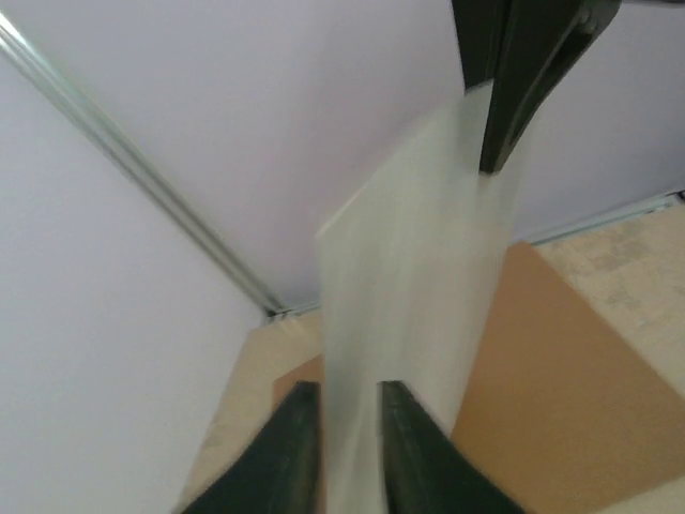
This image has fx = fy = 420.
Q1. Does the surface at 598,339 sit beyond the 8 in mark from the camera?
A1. Yes

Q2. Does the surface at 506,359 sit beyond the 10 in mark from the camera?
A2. Yes

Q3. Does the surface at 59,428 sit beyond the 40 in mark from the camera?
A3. No

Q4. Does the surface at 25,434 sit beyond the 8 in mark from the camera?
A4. Yes

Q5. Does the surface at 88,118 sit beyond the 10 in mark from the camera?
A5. Yes

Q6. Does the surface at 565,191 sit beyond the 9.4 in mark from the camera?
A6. Yes

